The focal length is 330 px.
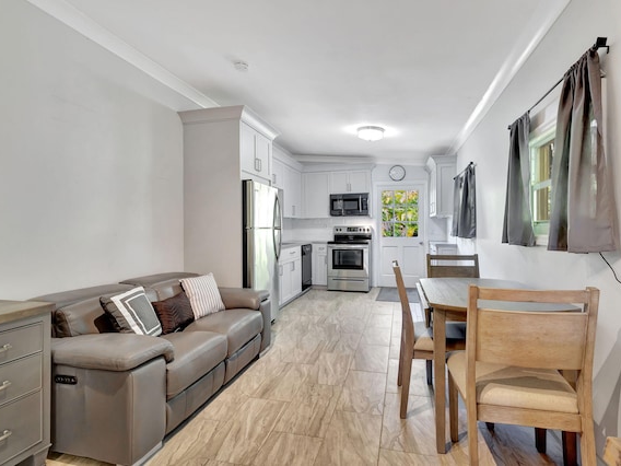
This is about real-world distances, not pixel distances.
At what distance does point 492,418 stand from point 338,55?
106 inches

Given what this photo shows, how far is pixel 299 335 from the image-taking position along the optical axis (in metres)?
3.69

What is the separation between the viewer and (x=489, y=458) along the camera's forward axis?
1.70 meters

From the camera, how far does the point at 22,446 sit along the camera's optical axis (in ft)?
5.00

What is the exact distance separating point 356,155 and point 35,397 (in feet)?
19.1

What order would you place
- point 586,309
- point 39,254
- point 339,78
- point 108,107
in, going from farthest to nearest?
point 339,78 → point 108,107 → point 39,254 → point 586,309

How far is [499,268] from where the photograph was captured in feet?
10.2

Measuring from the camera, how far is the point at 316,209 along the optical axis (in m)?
6.67

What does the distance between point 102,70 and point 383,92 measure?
2.54 m

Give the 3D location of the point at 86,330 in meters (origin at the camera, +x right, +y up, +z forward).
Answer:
(-1.36, -0.60, 2.03)

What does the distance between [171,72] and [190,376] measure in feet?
8.83

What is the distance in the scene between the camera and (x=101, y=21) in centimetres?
239

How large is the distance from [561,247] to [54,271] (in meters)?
3.14

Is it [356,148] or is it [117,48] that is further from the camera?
[356,148]

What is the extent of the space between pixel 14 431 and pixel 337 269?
16.7ft

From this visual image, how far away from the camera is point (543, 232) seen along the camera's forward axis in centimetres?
227

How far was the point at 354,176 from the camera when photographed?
652cm

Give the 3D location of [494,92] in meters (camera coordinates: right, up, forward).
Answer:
(1.83, 1.39, 3.20)

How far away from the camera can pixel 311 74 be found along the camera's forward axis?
3.08 metres

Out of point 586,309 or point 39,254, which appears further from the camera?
point 39,254

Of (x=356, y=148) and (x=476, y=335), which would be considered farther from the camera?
(x=356, y=148)

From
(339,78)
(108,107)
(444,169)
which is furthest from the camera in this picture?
(444,169)

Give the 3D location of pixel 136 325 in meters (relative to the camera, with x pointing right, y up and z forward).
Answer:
(-1.12, -0.60, 2.14)
